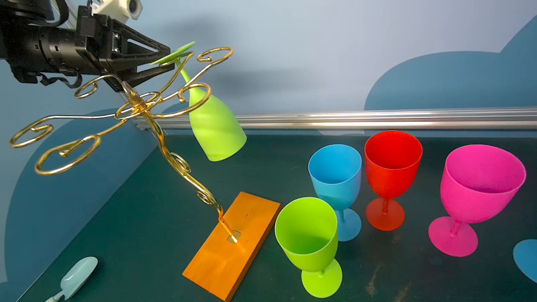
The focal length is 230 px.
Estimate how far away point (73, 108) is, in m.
0.668
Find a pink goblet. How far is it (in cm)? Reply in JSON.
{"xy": [485, 173], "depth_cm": 33.1}
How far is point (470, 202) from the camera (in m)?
0.294
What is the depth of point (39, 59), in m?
0.316
